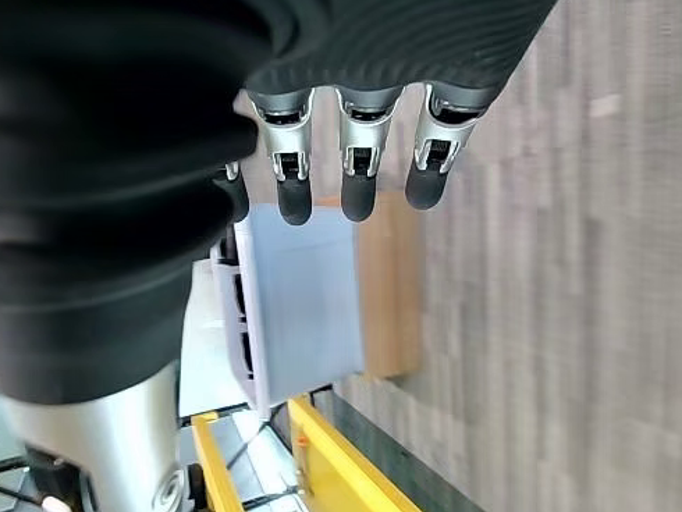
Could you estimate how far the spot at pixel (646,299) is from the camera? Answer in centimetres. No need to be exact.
55 centimetres
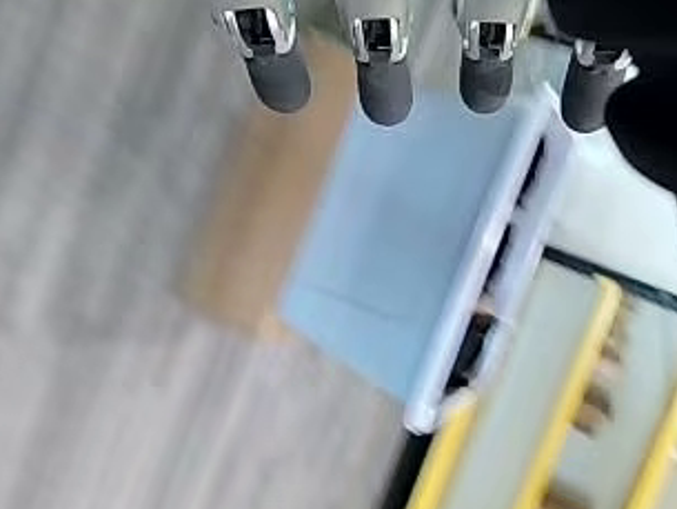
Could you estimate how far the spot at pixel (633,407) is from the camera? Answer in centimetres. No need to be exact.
201 centimetres
